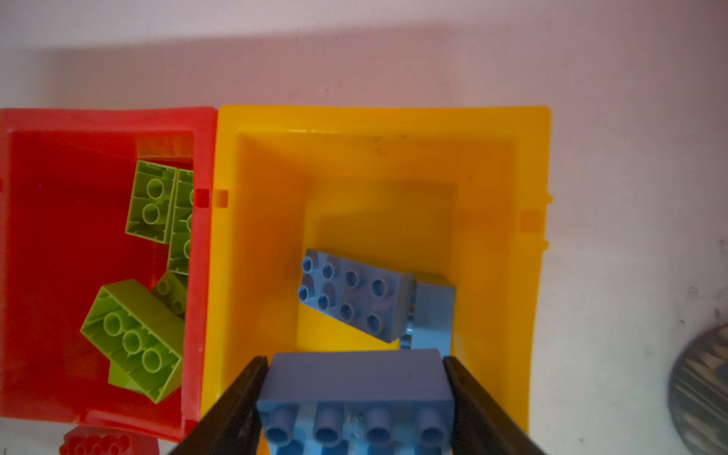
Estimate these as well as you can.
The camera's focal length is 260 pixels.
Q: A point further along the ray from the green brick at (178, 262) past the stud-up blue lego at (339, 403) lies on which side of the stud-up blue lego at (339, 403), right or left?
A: right
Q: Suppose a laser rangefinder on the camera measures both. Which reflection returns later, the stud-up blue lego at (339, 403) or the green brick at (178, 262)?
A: the green brick
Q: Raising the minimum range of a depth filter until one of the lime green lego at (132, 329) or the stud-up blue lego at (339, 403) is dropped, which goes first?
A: the stud-up blue lego
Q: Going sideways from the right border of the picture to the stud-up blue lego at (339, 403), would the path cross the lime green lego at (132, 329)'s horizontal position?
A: no
